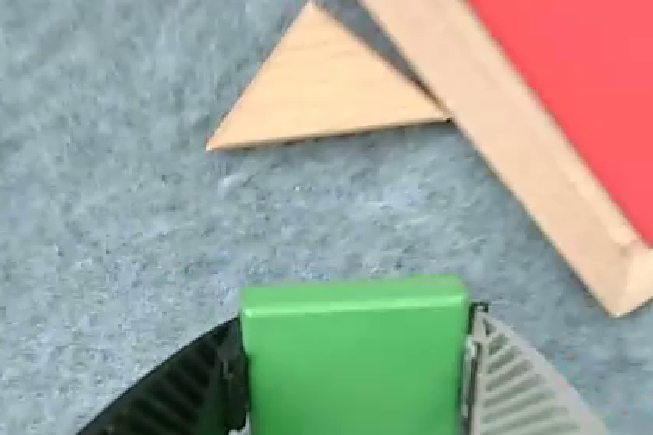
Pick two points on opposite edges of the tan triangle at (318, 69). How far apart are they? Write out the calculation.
True size ≈ 2.5 cm
Edges: (310, 2), (327, 135)
Apparent size = √((327 - 310)² + (135 - 2)²) = 134 px
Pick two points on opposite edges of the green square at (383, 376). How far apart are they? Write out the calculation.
True size ≈ 3.6 cm
Edges: (249, 384), (459, 372)
Apparent size = √((459 - 249)² + (384 - 372)²) = 210 px
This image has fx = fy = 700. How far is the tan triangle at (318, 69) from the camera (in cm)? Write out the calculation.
Distance = focal length · true size / apparent size = 700 · 2.5 / 134 = 13.1 cm
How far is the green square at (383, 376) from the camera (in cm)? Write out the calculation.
Distance = focal length · true size / apparent size = 700 · 3.6 / 210 = 12.0 cm
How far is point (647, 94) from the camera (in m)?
0.134
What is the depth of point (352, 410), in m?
0.123
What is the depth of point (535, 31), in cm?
12.9
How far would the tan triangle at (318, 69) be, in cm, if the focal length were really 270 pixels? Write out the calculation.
Distance = focal length · true size / apparent size = 270 · 2.5 / 134 = 5.0 cm
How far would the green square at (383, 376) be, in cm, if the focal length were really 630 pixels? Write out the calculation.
Distance = focal length · true size / apparent size = 630 · 3.6 / 210 = 10.8 cm
